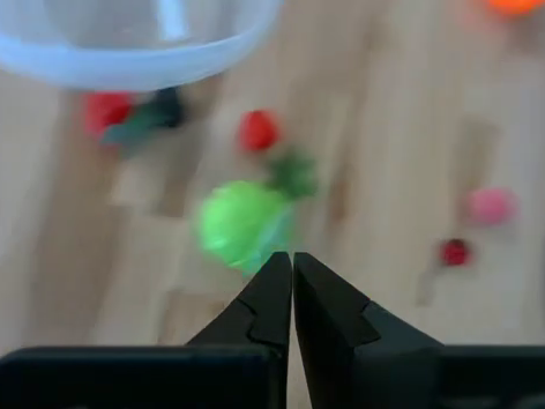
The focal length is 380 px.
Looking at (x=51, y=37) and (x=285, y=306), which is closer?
(x=285, y=306)

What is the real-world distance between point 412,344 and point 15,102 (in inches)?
9.20

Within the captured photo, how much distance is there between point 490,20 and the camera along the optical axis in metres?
0.31

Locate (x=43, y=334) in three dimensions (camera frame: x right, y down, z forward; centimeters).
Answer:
(-12.4, 7.0, 19.7)

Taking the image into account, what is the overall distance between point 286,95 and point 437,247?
5.97 inches

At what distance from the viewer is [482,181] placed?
287mm

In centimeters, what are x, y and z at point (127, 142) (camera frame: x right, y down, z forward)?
(-8.3, -3.5, 21.2)

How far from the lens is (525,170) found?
0.30 m

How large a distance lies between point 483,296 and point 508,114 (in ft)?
0.48

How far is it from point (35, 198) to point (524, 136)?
353mm

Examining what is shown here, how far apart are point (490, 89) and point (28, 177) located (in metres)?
0.33

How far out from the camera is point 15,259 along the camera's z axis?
0.20m

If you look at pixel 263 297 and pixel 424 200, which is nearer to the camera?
pixel 263 297

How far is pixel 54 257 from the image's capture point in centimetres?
20.2

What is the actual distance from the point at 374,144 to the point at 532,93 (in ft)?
0.52

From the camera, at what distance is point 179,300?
0.22 metres

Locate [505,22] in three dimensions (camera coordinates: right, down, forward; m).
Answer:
(0.191, -0.150, 0.310)

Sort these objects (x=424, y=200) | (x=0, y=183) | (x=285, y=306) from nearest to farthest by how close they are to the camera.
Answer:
(x=285, y=306)
(x=0, y=183)
(x=424, y=200)

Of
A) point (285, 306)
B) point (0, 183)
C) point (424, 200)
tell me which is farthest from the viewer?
point (424, 200)

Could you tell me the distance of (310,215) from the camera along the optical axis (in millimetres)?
246

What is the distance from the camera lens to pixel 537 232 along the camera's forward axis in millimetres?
297

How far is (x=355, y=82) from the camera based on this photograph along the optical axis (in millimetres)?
265

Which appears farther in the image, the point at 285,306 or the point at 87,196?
the point at 87,196
